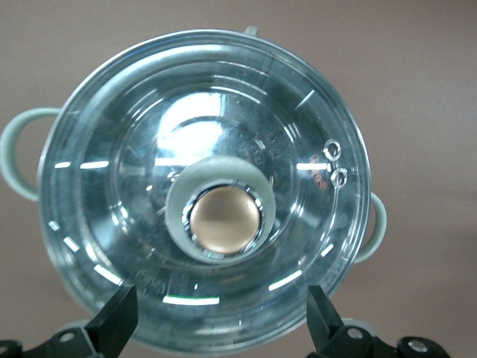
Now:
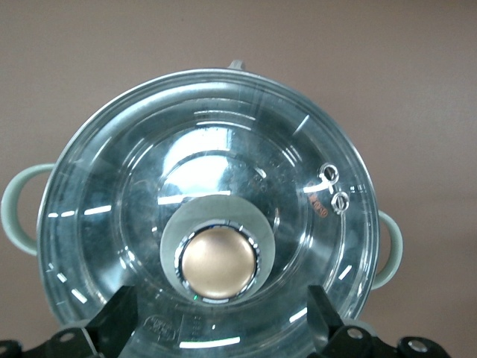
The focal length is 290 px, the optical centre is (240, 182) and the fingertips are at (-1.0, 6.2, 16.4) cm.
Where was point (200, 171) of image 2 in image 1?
[198, 137]
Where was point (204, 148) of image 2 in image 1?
[207, 113]
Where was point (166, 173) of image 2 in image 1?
[165, 134]
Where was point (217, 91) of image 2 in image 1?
[231, 55]
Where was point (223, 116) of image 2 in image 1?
[228, 83]
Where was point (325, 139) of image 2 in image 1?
[330, 116]
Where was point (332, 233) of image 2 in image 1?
[322, 208]
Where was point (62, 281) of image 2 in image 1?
[53, 229]
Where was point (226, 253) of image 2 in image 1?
[234, 212]
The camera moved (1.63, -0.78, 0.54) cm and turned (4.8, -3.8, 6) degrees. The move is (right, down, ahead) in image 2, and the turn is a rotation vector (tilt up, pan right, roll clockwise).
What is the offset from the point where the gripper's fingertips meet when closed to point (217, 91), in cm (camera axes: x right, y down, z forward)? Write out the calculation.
Same point in image 1: (231, 55)
Lens distortion: small
Without the rotation = (231, 55) rotated by (-4.8, 3.8, -6) degrees = (239, 84)
Disparity in x = 239 − 217 = 22 px
Pixels from centre = 239 − 240 = -1 px
Depth = (focal length × move right − pixels from centre × move ahead) ÷ disparity = (290 × 1.63 − (-1) × 0.54) ÷ 22 = (472.7 − (-0.54)) ÷ 22 = 473.24 ÷ 22 = 21.5 cm
Right of the camera = (x − centre x) × depth ÷ focal length = (217 − 240) × 21.5 ÷ 290 = -1.7 cm
Down from the camera = (y − centre y) × depth ÷ focal length = (91 − 182) × 21.5 ÷ 290 = -6.7 cm
From the fingertips = (right, down, depth) − fingertips = (-1.7, -6.7, 21.5) − (-1.0, 6.2, 16.4) = (-0.7, -12.9, 5.1) cm
If I closed now, would that point be between the fingertips? no
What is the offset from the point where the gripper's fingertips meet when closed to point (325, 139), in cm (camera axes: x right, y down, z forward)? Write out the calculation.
Same point in image 1: (330, 116)
Lens distortion: small
Without the rotation = (330, 116) rotated by (-4.8, 3.8, -6) degrees = (344, 130)
Disparity in x = 344 − 325 = 19 px
Pixels from centre = 344 − 240 = 104 px
Depth = (focal length × move right − pixels from centre × move ahead) ÷ disparity = (290 × 1.63 − 104 × 0.54) ÷ 19 = (472.7 − 56.16) ÷ 19 = 416.54 ÷ 19 = 21.9 cm
Right of the camera = (x − centre x) × depth ÷ focal length = (325 − 240) × 21.9 ÷ 290 = 6.4 cm
Down from the camera = (y − centre y) × depth ÷ focal length = (139 − 182) × 21.9 ÷ 290 = -3.2 cm
From the fingertips = (right, down, depth) − fingertips = (6.4, -3.2, 21.9) − (-1.0, 6.2, 16.4) = (7.4, -9.4, 5.5) cm
If I closed now, would that point be between the fingertips? no
